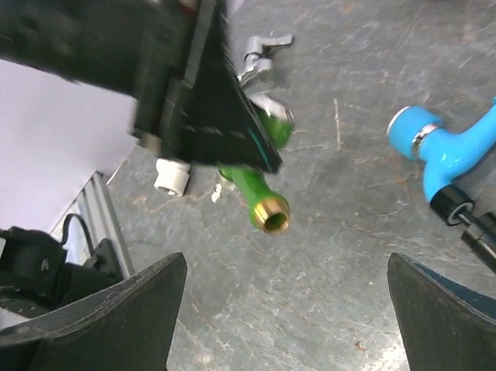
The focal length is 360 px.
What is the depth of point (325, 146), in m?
0.362
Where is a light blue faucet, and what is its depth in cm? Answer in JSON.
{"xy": [417, 133], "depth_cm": 26.4}
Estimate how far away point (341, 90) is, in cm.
38.0
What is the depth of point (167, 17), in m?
0.174
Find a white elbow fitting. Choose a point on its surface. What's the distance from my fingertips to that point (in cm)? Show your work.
Where the fingertips would meet: pixel (286, 262), depth ≈ 14.9 cm
White elbow fitting: pixel (171, 181), depth ≈ 46.4 cm
Forward = object depth - fingertip depth = 46.4 - 14.9 = 31.5 cm
Right of the fingertips ≈ -15.3 cm
Down from the fingertips ≈ -6.0 cm
Distance = √(forward² + right² + down²) = √(31.5² + (-15.3)² + (-6.0)²) = 35.5 cm
